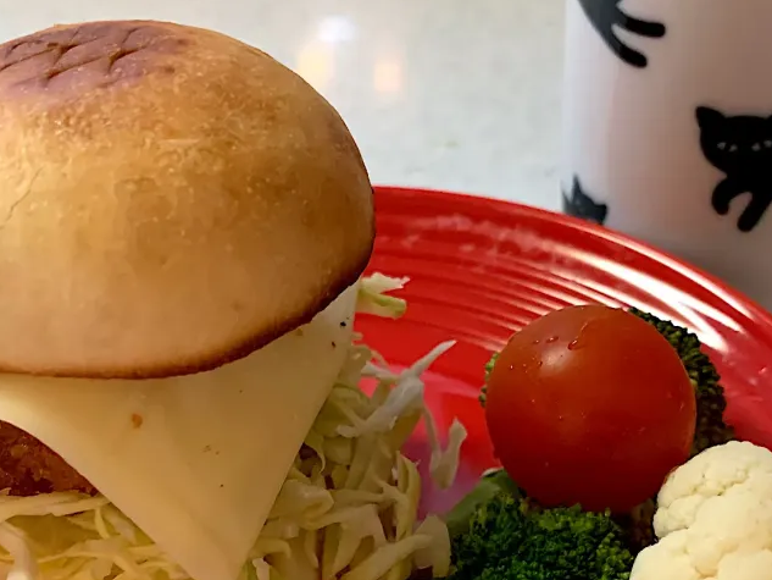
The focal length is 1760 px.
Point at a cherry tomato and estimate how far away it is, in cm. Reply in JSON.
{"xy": [589, 408], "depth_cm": 28.2}
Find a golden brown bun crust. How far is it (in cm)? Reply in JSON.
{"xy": [87, 211], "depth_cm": 24.8}
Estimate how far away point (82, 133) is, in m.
0.25
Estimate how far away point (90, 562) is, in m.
0.28
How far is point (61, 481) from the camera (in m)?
0.27
